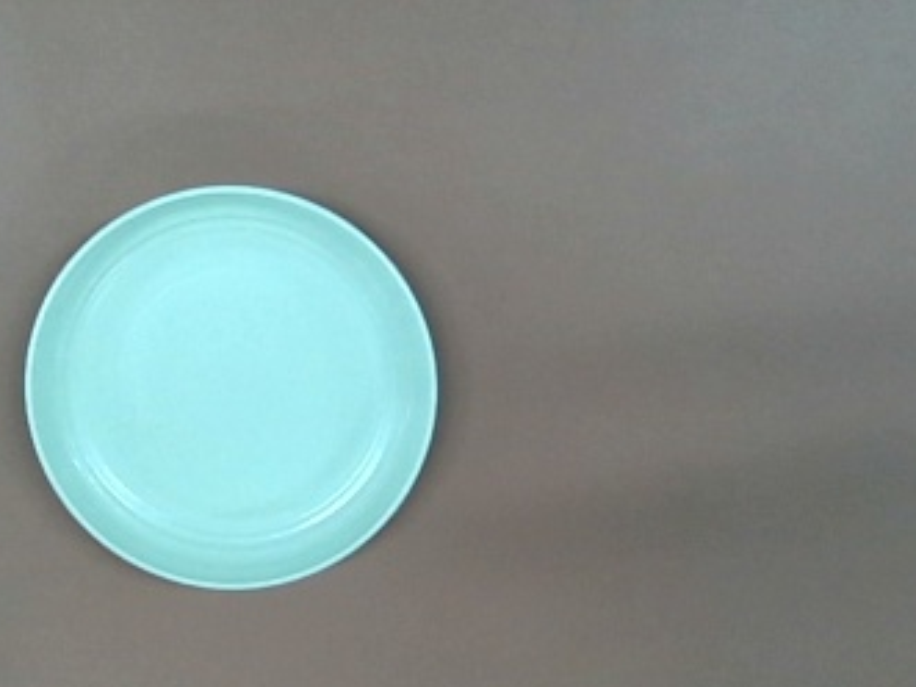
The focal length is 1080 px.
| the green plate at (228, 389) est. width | 201mm |
